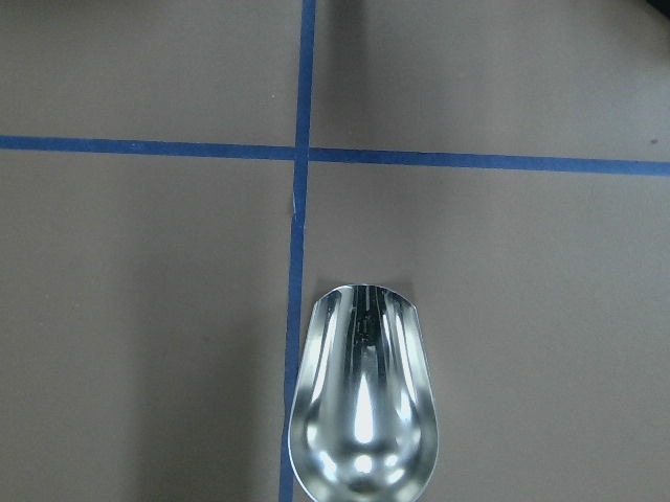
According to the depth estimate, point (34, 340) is 353 mm from the camera.
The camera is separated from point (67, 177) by 355 mm.
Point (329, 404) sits 331 mm from the camera.
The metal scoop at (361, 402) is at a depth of 329 mm.
